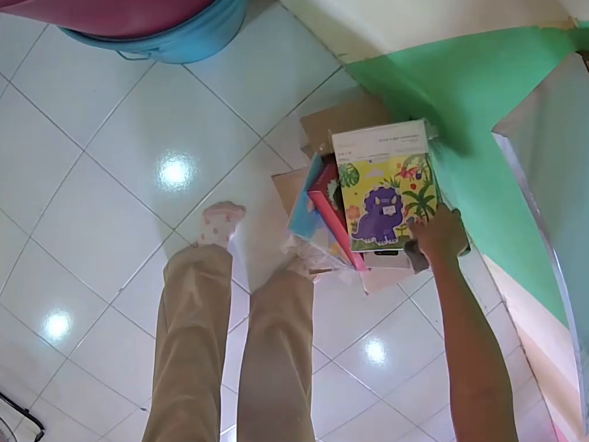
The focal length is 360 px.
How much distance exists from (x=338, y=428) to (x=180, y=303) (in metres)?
0.85

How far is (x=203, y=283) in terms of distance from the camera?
2.416 ft

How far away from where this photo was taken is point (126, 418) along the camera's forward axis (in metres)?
1.03

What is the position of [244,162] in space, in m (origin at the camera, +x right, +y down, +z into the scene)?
(-0.113, -0.135, 0.807)

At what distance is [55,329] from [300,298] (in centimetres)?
75.8

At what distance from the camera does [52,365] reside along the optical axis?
913 millimetres

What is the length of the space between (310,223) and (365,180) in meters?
0.12

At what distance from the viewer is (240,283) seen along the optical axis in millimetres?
884

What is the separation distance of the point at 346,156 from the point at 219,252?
0.39 meters

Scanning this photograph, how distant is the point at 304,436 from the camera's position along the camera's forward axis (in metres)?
0.51

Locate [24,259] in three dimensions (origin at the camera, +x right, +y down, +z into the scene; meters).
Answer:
(-0.762, 0.086, 0.792)

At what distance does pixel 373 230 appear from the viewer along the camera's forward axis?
0.60 m

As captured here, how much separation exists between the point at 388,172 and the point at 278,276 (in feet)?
1.40

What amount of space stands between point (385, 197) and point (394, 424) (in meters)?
1.07

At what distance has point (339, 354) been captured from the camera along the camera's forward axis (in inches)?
40.92

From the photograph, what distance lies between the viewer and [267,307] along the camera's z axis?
2.691ft

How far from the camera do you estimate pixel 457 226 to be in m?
0.48

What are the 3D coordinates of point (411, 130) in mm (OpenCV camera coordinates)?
(185, -146, 529)
